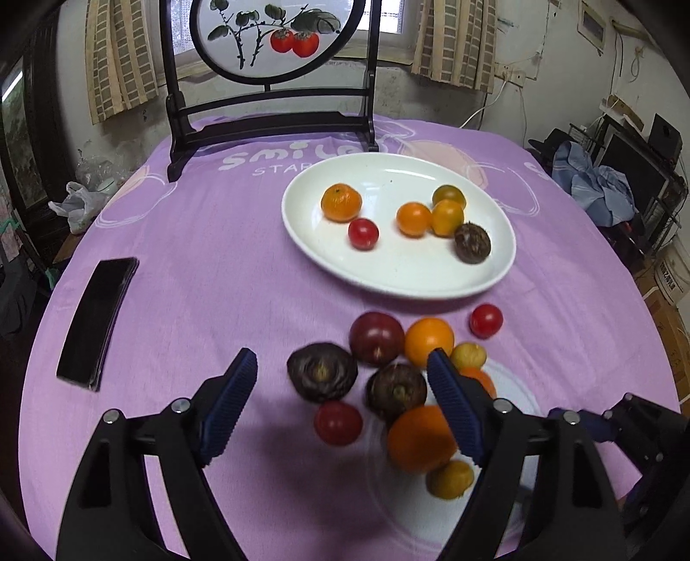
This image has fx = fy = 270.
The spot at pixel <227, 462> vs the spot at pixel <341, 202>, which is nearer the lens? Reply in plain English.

The nearer one is the spot at pixel <227, 462>.

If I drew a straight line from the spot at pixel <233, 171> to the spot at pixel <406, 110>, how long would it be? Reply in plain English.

The distance is about 911 millimetres.

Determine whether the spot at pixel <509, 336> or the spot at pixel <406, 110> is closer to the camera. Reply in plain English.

Looks like the spot at pixel <509, 336>.

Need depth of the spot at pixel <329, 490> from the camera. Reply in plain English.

Looks like 132 millimetres.

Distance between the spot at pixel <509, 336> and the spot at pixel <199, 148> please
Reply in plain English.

599 millimetres

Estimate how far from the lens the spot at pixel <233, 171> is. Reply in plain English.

Around 353 millimetres.

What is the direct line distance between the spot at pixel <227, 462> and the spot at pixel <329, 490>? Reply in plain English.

Estimated: 70 millimetres.

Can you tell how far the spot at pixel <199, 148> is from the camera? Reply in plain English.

The camera is 435 millimetres from the spot at pixel <199, 148>.

